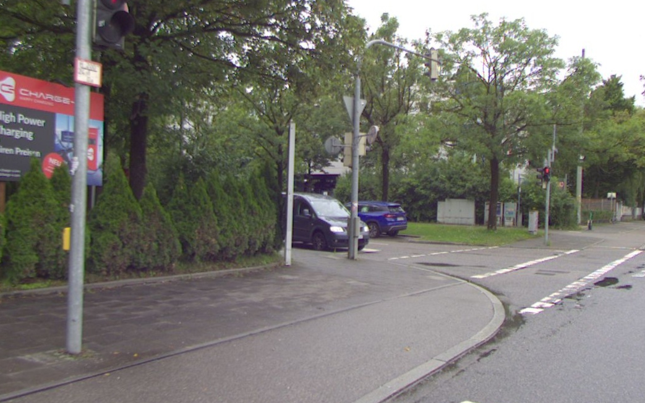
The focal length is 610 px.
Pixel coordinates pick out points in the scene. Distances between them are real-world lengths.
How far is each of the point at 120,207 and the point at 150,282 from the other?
1.12 m

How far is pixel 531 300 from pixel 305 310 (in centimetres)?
424

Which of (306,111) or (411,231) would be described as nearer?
(411,231)

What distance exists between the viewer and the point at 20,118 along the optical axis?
27.5 feet

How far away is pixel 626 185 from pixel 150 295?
7152cm

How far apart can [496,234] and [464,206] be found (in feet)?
43.6

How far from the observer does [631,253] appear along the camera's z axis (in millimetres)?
21147

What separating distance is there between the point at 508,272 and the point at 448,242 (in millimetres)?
11301

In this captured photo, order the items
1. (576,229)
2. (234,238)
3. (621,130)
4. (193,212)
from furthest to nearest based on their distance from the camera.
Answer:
(576,229) > (621,130) > (234,238) > (193,212)

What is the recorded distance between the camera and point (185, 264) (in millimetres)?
9819

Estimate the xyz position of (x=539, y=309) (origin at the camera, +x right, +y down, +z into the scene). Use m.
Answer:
(3.15, 1.51, 8.92)

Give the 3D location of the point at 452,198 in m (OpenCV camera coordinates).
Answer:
(8.87, -0.19, 41.85)

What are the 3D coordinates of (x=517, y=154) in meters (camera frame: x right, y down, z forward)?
(9.18, -2.09, 29.16)

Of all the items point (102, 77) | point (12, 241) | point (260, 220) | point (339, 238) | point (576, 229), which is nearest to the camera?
point (102, 77)

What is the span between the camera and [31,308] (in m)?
6.56

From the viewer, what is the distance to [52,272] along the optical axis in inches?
309

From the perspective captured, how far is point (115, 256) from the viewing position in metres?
8.49

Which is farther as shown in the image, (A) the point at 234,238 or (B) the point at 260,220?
(B) the point at 260,220

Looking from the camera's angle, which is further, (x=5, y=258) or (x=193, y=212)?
(x=193, y=212)

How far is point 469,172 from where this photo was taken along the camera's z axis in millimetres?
42611

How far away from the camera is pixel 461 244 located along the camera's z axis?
23842 mm

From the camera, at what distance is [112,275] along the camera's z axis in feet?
27.8

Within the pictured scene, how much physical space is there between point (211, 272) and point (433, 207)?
112ft
